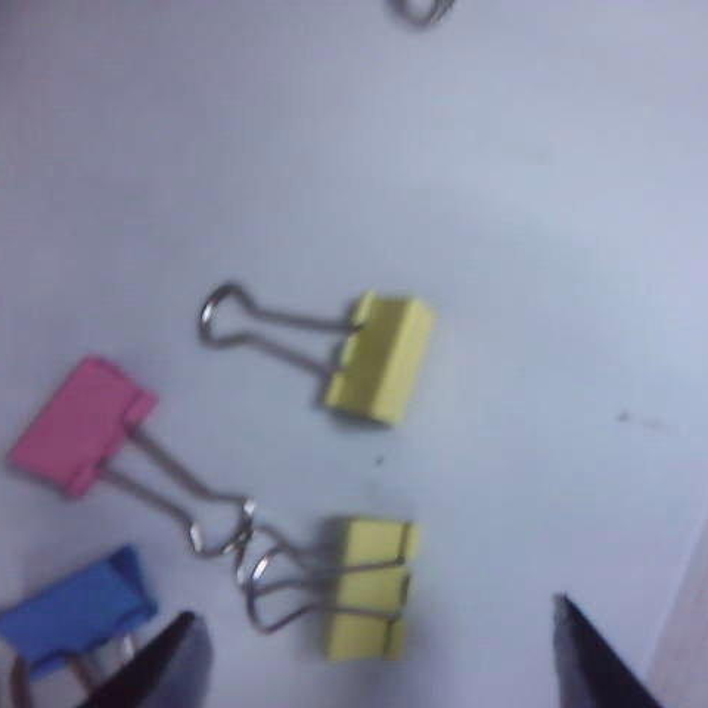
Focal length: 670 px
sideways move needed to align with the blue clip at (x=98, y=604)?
Left 58 mm.
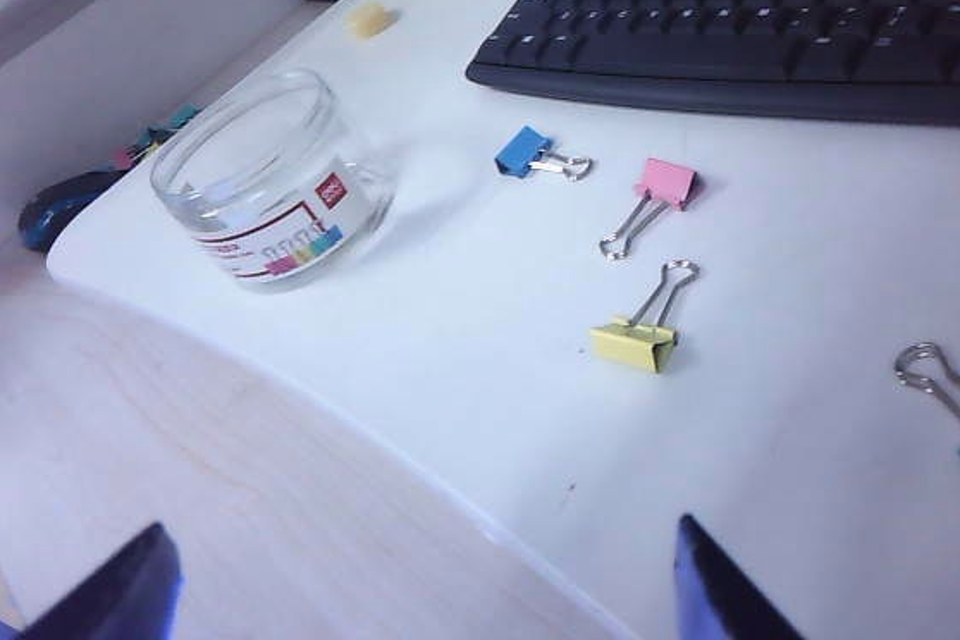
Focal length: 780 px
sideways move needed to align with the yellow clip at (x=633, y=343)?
Right 49 mm.
